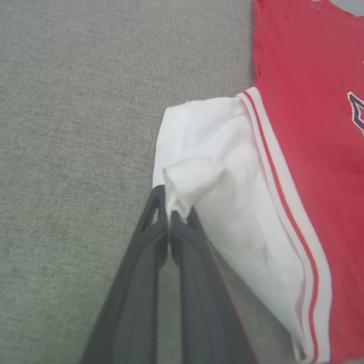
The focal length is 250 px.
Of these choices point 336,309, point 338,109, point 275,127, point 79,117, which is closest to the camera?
point 336,309

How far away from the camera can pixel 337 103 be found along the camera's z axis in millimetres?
213

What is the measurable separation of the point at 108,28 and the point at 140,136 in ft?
0.353

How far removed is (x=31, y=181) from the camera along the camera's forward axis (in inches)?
5.25

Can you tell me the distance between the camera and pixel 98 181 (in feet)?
0.463

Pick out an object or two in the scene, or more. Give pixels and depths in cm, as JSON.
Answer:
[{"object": "garment", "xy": [362, 177], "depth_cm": 18.0}]

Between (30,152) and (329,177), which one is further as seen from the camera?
(329,177)

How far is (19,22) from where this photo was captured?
0.178 m

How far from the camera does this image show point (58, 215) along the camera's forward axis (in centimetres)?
13.0

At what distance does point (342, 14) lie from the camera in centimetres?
31.1

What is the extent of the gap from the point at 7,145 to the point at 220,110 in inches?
5.27

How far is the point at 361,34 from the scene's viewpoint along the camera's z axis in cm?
29.3

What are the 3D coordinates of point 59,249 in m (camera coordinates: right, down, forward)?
(-0.063, 0.035, 0.126)

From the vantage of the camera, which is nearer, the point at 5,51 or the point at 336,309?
the point at 336,309

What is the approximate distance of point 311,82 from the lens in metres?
0.219

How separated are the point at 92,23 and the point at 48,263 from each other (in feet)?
0.604

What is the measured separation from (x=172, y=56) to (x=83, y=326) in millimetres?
191

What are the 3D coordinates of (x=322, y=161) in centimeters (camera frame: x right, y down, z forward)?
(10.1, -1.5, 17.7)
